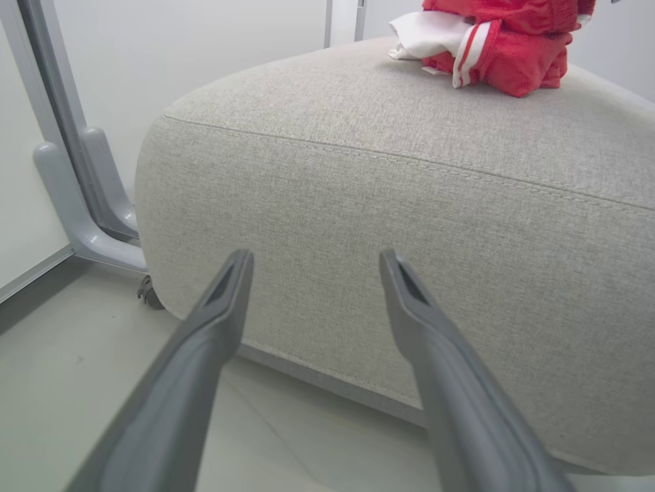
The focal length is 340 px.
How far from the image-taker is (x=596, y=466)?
0.272m

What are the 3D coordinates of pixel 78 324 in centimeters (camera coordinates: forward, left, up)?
(50.2, 38.0, -12.0)

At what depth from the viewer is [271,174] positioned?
248 millimetres

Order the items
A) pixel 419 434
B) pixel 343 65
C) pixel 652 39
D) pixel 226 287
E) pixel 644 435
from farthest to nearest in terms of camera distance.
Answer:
pixel 652 39
pixel 419 434
pixel 343 65
pixel 644 435
pixel 226 287

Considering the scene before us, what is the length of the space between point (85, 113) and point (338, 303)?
51.3cm

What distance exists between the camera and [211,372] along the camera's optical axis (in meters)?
0.078

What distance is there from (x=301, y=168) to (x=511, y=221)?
0.469 ft

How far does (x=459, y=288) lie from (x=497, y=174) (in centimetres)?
7.8

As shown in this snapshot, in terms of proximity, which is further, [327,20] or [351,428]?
[327,20]

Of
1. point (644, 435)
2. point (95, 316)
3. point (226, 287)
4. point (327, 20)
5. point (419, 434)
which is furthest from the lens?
point (327, 20)

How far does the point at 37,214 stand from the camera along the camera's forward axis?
0.466 m

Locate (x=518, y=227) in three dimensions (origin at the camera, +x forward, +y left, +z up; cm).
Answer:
(20.4, -11.8, 1.2)

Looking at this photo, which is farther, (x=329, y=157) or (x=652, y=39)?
(x=652, y=39)

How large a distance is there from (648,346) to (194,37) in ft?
2.699

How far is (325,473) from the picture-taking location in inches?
14.48

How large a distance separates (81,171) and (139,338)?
0.282 m

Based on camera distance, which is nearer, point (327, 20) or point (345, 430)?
point (345, 430)

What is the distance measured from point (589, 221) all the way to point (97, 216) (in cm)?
66.7

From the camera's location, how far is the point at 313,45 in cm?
121.9

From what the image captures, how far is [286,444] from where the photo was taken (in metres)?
0.389

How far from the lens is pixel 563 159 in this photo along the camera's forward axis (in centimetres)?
20.8

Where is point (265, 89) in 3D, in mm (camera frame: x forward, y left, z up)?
(289, 54, 138)

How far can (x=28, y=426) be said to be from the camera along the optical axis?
380 millimetres
